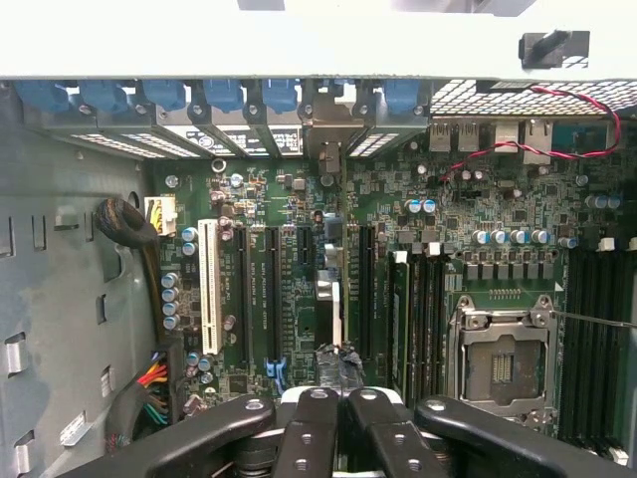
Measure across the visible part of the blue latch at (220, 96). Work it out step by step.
Real size ≈ 1.2 cm
Opposite edges: (205, 96), (242, 96)
Size in pixels = 242 - 205 = 37 px
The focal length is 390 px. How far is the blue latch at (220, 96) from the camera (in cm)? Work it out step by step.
Depth = focal length * real size / size in pixels = 390 * 1.2 / 37 = 12.6 cm
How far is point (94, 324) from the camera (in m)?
0.192
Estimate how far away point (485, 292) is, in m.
0.265
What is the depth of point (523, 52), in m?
0.104
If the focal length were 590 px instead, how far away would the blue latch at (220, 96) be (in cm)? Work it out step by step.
Depth = focal length * real size / size in pixels = 590 * 1.2 / 37 = 19.1 cm
